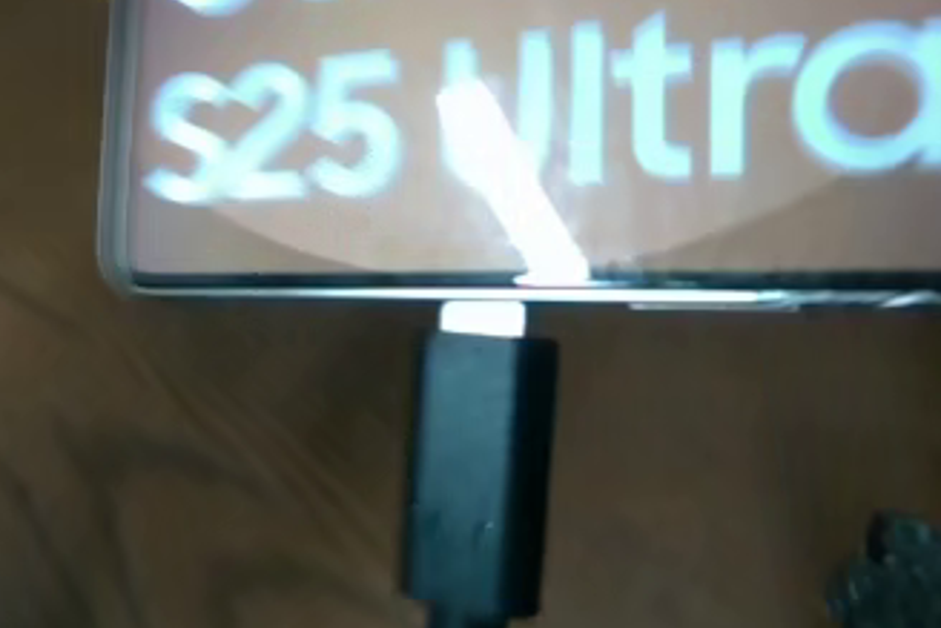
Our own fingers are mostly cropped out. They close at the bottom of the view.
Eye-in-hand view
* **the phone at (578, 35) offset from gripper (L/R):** 1.5 centimeters right
